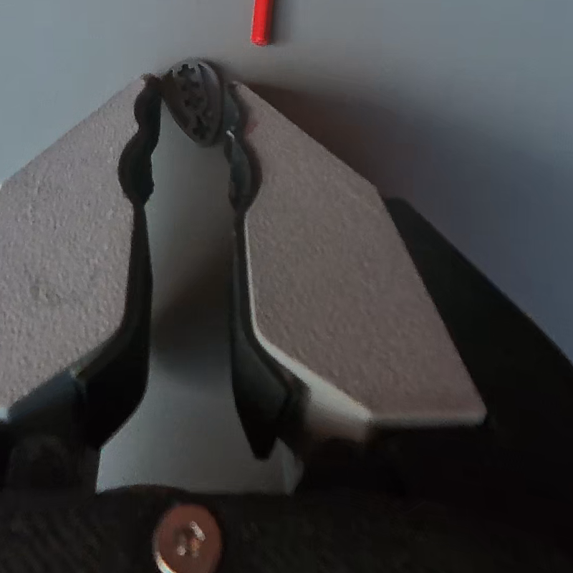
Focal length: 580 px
The photo places pixel 218,502 at a depth of 6 cm.
The estimated depth of pixel 79,99 from the camera is 14 cm.
The camera's distance to pixel 104,266 comes out to 8 cm.
The z-distance from the camera to pixel 441,344 is 8 cm.
The segment joining pixel 369,364 and pixel 441,344 has a length of 1 cm.
A string stretched from pixel 506,194 to pixel 218,502 would measure 13 cm.
The z-distance from the camera to pixel 384,427 is 7 cm.
